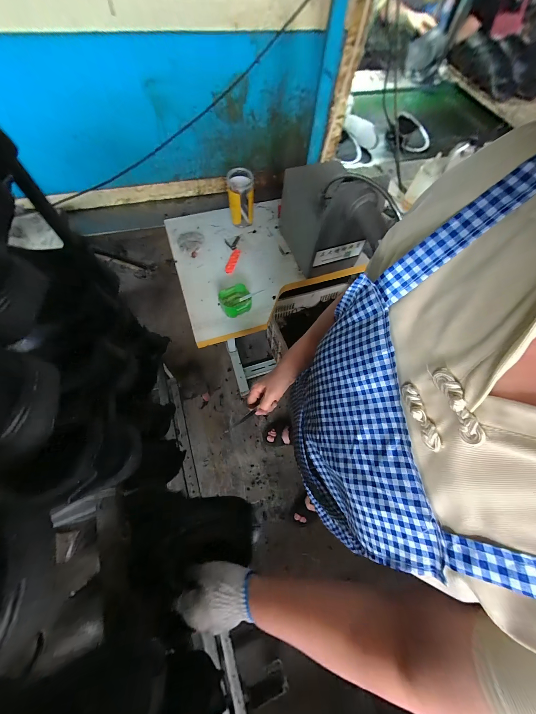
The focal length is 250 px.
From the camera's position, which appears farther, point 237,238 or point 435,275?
point 237,238

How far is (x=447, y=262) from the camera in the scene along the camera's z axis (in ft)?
0.626

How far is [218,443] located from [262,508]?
405 millimetres

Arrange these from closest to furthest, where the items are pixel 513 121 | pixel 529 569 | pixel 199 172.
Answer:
pixel 529 569 < pixel 199 172 < pixel 513 121

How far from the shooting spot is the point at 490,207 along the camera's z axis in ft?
0.567

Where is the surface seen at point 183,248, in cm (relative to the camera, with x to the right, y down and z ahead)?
(-30.3, -39.0, 89.1)

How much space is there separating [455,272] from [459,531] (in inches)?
7.31

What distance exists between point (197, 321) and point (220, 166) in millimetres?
743

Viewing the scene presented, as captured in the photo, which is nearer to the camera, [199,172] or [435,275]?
[435,275]

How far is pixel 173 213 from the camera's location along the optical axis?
1.139 metres

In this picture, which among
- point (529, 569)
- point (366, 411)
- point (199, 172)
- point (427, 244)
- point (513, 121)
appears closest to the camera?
point (529, 569)

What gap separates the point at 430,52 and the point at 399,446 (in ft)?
9.480

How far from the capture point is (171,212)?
44.78 inches

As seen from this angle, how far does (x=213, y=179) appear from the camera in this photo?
1.081 metres

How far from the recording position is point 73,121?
997 millimetres

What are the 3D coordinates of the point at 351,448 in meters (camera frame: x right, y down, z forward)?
(0.084, 0.091, 0.248)

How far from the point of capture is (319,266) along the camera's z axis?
843 mm

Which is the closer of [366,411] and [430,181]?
[366,411]

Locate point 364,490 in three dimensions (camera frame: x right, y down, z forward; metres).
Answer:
(0.090, 0.125, 0.232)

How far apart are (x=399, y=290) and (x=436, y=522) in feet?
0.601

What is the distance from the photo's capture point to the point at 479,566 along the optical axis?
16.2 centimetres

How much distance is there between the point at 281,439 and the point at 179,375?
716 mm

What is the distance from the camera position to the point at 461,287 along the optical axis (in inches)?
7.17
